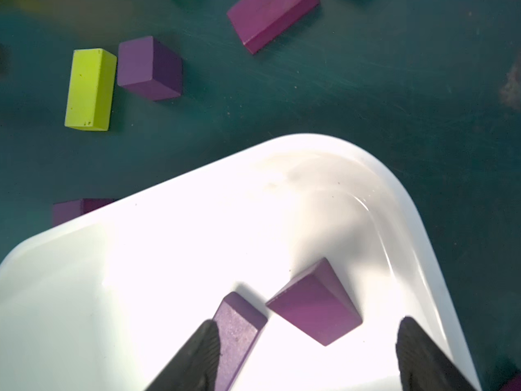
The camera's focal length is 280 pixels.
You're trying to reach the purple oblong brick at (147,66). Move left or right? Reply in plain English.
Answer:
Should be left.
Am I supposed to move up or down in my camera frame to point at the purple oblong brick at (147,66)? Reply in plain English.
Answer:
Move up in the image.
What's the camera depth reading for the purple oblong brick at (147,66)? Reply in plain English.
Answer:
About 18.9 cm from the camera.
